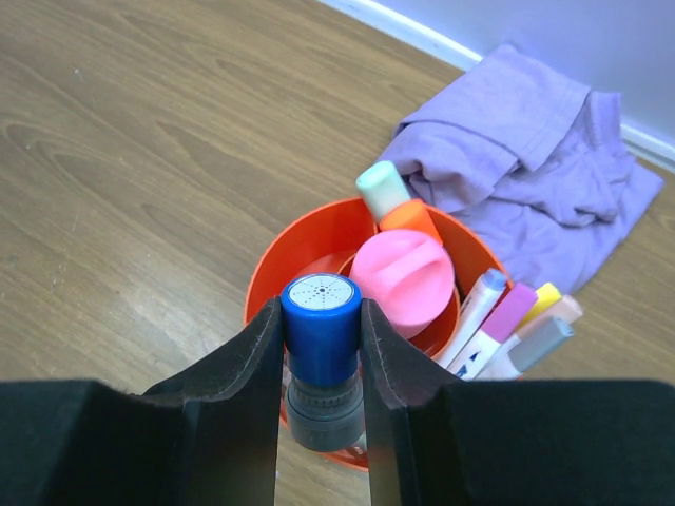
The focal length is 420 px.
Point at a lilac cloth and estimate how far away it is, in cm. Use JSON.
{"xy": [517, 150], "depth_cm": 32.5}
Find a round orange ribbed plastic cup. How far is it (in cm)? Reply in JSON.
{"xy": [322, 241], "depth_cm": 26.8}
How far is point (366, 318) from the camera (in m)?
0.122
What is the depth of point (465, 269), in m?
0.249
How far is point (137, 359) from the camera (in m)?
0.290
